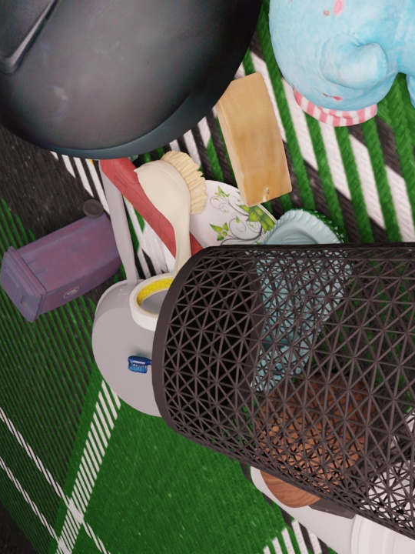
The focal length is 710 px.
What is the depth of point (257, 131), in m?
0.647
